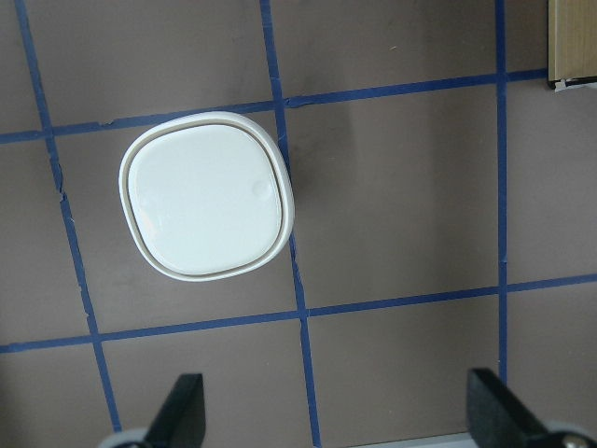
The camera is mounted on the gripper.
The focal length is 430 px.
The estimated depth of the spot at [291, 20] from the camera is 17 in.
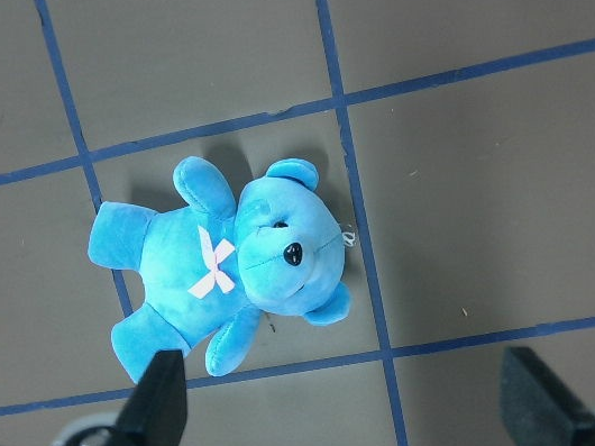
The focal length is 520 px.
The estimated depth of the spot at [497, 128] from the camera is 17 in.
